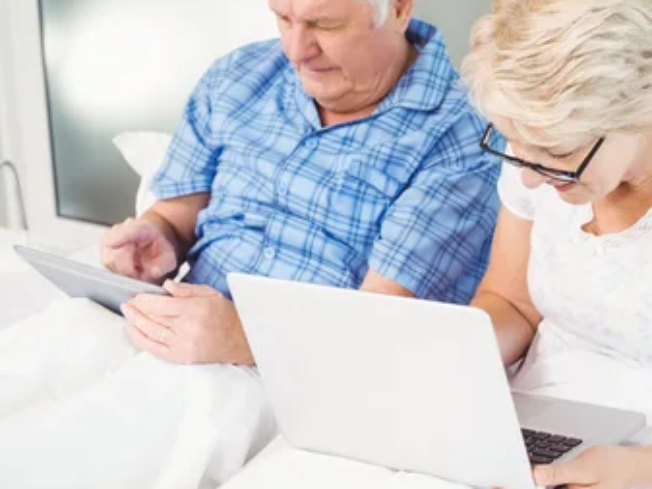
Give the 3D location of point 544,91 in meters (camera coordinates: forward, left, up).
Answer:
(1.18, -0.20, 0.14)

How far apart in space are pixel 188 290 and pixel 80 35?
5.13ft

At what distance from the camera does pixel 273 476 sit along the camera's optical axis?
4.11ft

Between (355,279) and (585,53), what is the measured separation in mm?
642

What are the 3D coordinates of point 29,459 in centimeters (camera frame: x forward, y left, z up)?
(136, 31, -22)

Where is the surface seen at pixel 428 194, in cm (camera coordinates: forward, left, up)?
(167, -13, 7)

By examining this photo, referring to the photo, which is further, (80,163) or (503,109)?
(80,163)

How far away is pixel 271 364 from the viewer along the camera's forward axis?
1.28 metres

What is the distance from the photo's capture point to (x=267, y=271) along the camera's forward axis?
5.78ft

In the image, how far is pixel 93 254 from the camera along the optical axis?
209 centimetres

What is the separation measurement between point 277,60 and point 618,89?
2.60 feet

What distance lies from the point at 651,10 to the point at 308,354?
462mm

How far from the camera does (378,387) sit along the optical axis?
1186 millimetres

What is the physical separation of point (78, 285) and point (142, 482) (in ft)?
1.13

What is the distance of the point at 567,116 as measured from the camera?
3.86 ft

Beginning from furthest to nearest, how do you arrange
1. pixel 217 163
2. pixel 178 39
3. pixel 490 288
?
pixel 178 39
pixel 217 163
pixel 490 288

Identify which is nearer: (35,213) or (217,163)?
(217,163)

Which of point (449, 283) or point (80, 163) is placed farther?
point (80, 163)

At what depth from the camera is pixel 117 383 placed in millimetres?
1479

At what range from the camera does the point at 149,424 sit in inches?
57.3

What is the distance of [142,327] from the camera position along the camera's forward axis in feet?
5.14

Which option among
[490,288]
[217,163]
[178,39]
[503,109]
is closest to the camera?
[503,109]

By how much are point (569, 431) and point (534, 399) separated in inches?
4.7
